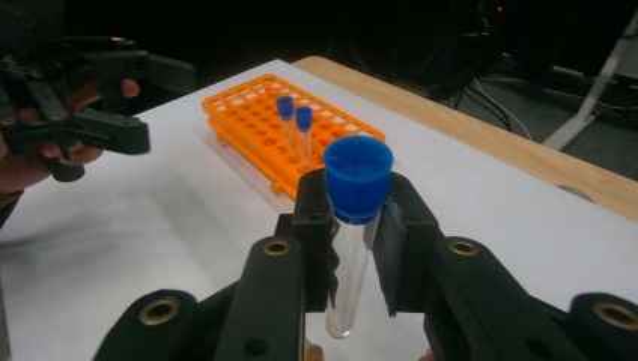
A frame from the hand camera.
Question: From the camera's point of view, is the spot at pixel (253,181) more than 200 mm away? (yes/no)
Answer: yes

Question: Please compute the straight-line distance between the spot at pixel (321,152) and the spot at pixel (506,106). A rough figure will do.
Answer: They're about 1644 mm apart.

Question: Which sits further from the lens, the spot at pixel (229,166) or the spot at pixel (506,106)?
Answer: The spot at pixel (506,106) is further.

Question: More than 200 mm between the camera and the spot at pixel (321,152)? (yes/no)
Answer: yes

